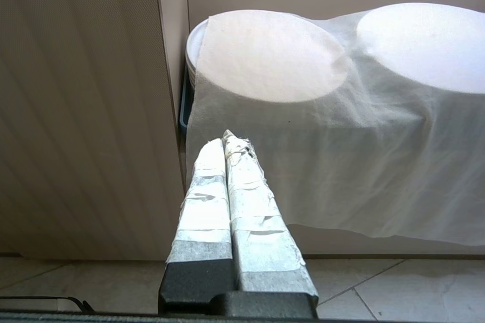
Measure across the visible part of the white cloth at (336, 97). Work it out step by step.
Actual span: about 38.5 cm
Edge pixels: (336, 17), (336, 229)
Span in pixels = 229 - 17 = 212 px
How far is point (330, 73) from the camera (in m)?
0.392
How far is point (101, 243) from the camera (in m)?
0.621
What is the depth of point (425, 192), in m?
0.462
